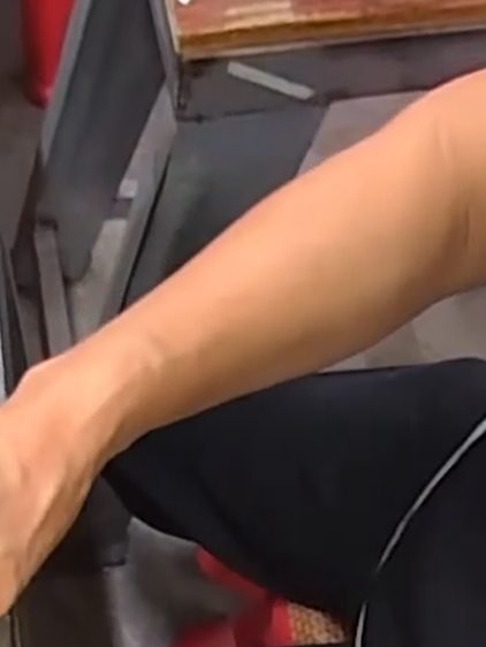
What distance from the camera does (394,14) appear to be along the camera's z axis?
56.8 cm

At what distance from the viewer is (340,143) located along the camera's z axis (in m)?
0.64

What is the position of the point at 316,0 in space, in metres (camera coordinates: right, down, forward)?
(0.037, -0.180, 0.559)

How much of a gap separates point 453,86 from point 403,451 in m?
0.25

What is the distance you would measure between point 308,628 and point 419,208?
32.3 centimetres

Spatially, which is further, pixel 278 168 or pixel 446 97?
pixel 278 168

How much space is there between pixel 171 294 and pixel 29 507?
0.10 m

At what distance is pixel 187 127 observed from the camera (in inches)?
23.51

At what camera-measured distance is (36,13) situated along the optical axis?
1.40 m

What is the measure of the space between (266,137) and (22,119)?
910 mm

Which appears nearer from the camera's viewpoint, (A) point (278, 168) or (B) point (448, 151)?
(B) point (448, 151)

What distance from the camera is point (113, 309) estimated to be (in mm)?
745

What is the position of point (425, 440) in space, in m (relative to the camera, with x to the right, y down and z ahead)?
(0.114, 0.076, 0.562)

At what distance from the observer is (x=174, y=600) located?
3.353ft

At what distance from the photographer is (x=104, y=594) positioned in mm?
1019

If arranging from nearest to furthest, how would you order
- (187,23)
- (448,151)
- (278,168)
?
(448,151)
(187,23)
(278,168)

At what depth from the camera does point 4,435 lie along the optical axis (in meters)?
0.27

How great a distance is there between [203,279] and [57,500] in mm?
109

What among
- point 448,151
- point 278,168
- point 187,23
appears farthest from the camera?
point 278,168

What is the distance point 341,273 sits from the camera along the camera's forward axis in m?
0.35

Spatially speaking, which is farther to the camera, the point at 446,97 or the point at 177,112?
the point at 177,112

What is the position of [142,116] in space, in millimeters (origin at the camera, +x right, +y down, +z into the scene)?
(-116, -220, 1006)

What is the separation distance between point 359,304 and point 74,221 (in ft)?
2.66
